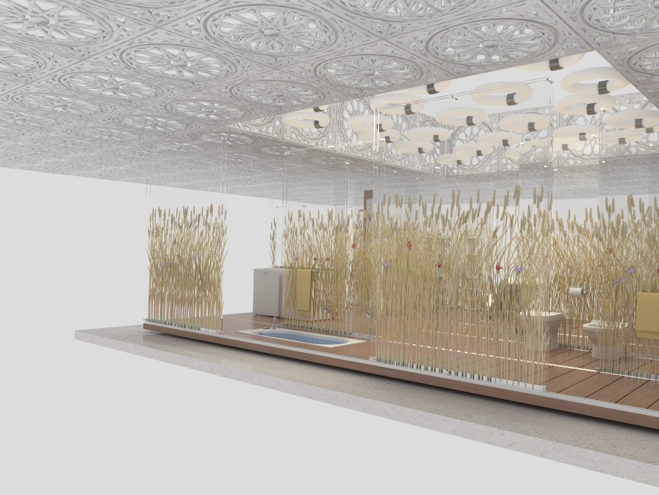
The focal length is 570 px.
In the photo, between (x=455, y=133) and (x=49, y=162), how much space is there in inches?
367

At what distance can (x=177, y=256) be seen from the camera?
814 cm

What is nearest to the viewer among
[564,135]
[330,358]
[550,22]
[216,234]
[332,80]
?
[550,22]

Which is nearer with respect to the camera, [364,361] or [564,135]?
[364,361]

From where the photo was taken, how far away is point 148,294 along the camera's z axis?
28.2 ft

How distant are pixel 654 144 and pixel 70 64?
546 centimetres

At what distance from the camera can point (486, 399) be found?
5081 mm

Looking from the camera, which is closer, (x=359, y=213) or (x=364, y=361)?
(x=364, y=361)

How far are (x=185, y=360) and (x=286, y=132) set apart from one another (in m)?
3.84

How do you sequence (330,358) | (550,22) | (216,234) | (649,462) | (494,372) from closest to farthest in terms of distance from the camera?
(649,462) < (550,22) < (494,372) < (330,358) < (216,234)

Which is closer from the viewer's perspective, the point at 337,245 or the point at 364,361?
the point at 364,361

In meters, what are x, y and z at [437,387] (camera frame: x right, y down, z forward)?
(1.05, 1.35, 5.53)

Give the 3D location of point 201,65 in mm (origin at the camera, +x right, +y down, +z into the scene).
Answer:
(-1167, -1661, 5213)

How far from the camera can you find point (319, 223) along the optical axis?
805 cm

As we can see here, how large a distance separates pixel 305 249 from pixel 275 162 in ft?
10.3

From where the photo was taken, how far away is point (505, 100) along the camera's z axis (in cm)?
497

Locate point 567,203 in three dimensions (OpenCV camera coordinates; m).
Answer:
(2.94, -0.54, 7.04)

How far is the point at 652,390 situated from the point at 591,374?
0.64m

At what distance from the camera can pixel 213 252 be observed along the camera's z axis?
24.9 ft

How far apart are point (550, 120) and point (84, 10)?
3.72 metres

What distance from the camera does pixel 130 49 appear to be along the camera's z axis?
4.83 m

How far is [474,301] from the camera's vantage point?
512 centimetres

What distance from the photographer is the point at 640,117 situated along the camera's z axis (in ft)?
17.7
